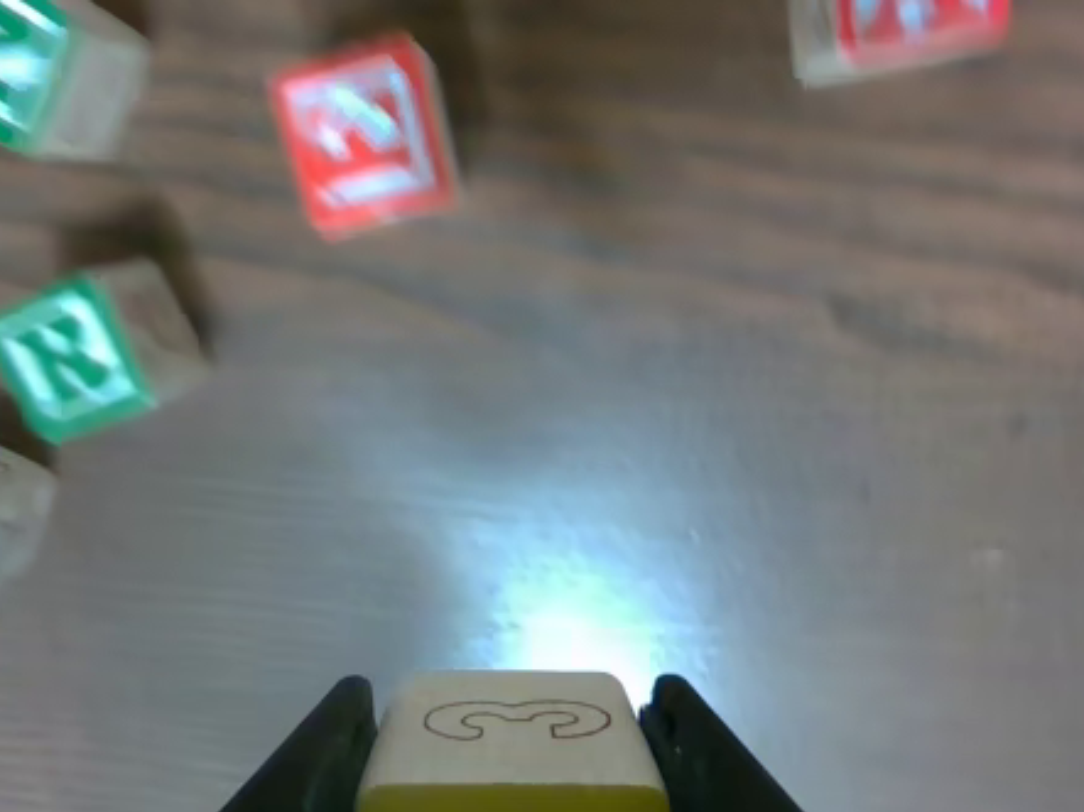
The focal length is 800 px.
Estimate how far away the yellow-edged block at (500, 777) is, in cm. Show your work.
Physical span ≈ 2.6 cm
Edges: (364, 777), (658, 777)
Span in the image = 658 - 364 = 294 px
Depth = focal length * physical span / span in the image = 800 * 2.6 / 294 = 7.1 cm
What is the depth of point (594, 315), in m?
0.190
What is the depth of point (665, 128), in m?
0.176
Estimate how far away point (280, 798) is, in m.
0.066
